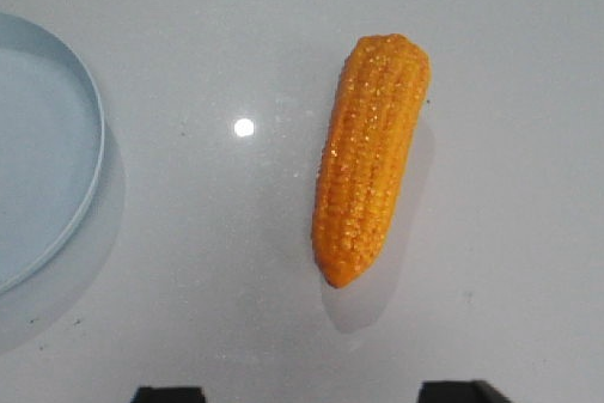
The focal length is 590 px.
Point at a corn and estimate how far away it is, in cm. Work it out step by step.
Pixel: (386, 72)
Endpoints: (329, 281), (396, 35)
Span in the image = √((396 - 329)² + (281 - 35)²) = 255 px
Actual span ≈ 13.2 cm
Distance from the camera = focal length · actual span / span in the image = 590 · 13.2 / 255 = 30.5 cm
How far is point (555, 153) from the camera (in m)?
0.326
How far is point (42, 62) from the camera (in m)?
0.355
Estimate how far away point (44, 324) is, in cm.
30.2
